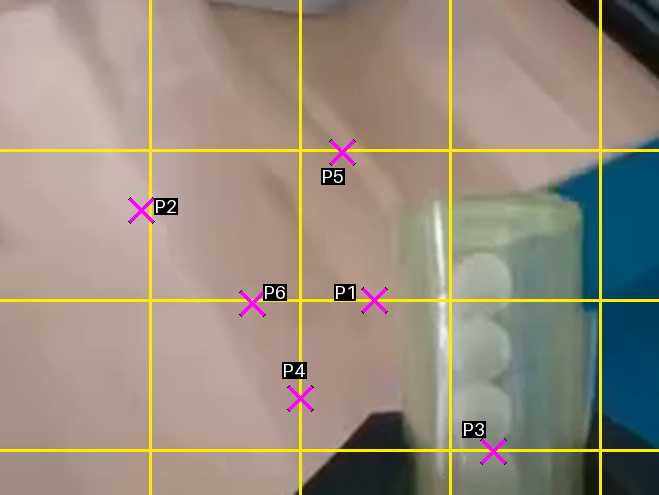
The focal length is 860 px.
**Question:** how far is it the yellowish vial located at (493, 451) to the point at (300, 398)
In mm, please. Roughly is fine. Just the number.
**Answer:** 228

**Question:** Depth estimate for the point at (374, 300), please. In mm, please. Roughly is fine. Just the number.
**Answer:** 345

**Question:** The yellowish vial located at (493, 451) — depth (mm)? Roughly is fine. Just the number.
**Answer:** 93

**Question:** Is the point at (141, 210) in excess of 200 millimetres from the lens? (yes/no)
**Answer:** Yes.

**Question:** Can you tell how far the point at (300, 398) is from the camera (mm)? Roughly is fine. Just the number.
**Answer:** 317

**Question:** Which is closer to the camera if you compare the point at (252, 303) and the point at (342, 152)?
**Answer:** point at (252, 303)

